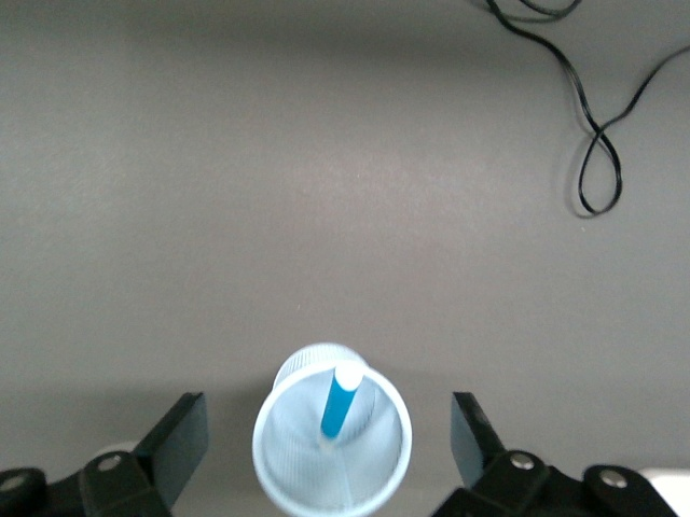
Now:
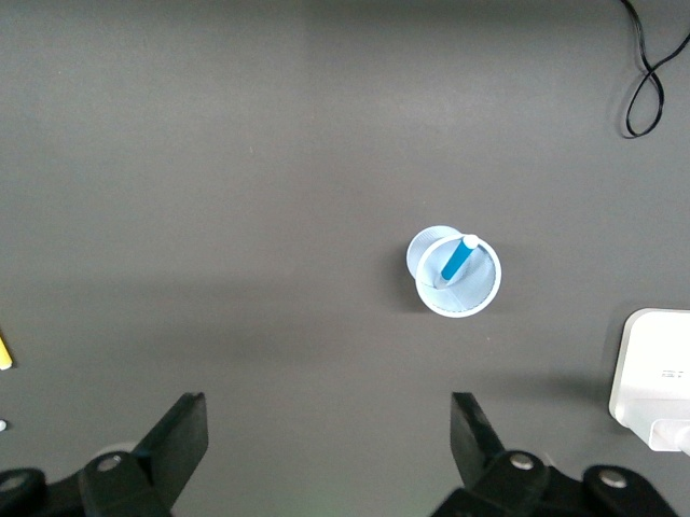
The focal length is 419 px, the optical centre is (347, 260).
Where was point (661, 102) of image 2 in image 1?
[618, 172]
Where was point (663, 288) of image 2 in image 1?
[667, 434]
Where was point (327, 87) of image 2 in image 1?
[154, 135]
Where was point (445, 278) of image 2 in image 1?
[327, 433]
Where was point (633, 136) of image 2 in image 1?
[590, 214]
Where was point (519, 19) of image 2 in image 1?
[425, 61]
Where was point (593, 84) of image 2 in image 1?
[530, 145]
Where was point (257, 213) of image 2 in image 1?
[27, 322]
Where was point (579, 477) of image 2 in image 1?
on the gripper
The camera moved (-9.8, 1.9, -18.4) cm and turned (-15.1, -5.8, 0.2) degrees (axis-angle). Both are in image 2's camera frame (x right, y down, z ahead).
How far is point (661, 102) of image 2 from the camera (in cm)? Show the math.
Match in image 1: (618, 172)
Lens distortion: small
With the camera's turn undone = (618, 172) rotated by (15.1, 5.8, -0.2) degrees = (715, 32)
Parallax in y = 32 − 102 = -70 px
Pixels from centre = 32 − 260 = -228 px
Depth = (focal length × move down − pixels from centre × move ahead) ÷ parallax = (419 × 1.9 − (-228) × (-18.4)) ÷ (-70) = (796.1 − 4195.2) ÷ (-70) = -3399.1 ÷ (-70) = 48.6 cm
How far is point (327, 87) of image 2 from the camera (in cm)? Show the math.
Match in image 1: (154, 135)
Lens distortion: small
With the camera's turn undone = (154, 135) rotated by (15.1, 5.8, -0.2) degrees = (183, 11)
Parallax in x = 183 − 327 = -144 px
Pixels from centre = 183 − 347 = -164 px
Depth = (focal length × move right − pixels from centre × move ahead) ÷ parallax = (419 × (-9.8) − (-164) × (-18.4)) ÷ (-144) = (-4106.2 − 3017.6) ÷ (-144) = -7123.8 ÷ (-144) = 49.5 cm
